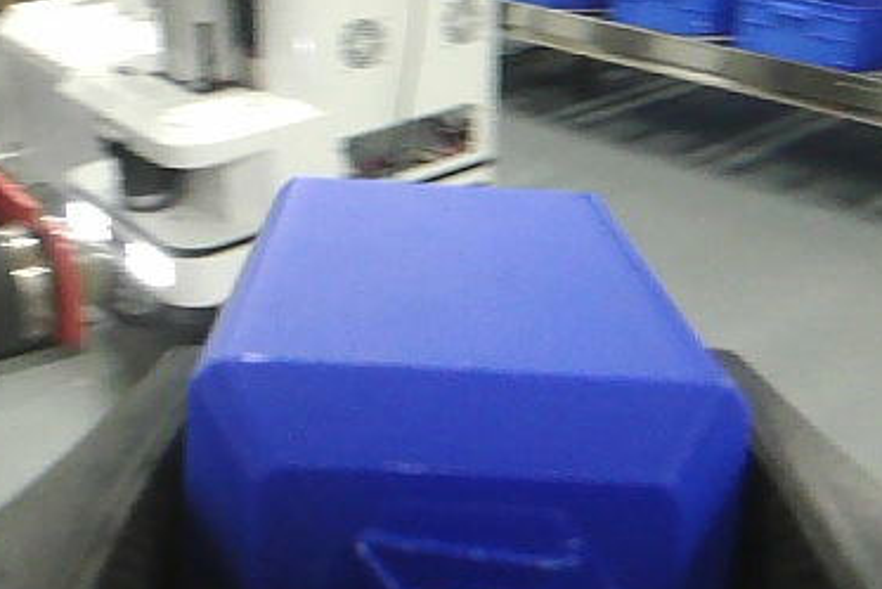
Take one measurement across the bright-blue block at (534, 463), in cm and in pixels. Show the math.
True size ≈ 4.6 cm
Edge pixels: (185, 463), (750, 463)
Apparent size = 750 − 185 = 565 px
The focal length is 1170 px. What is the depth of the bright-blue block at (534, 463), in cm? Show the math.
Distance from the camera = focal length × true size / apparent size = 1170 × 4.6 / 565 = 9.5 cm
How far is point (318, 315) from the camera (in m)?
0.101
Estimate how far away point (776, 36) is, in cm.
288.8
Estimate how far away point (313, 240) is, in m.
0.120
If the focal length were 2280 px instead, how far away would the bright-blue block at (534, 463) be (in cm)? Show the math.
Distance from the camera = focal length × true size / apparent size = 2280 × 4.6 / 565 = 18.6 cm
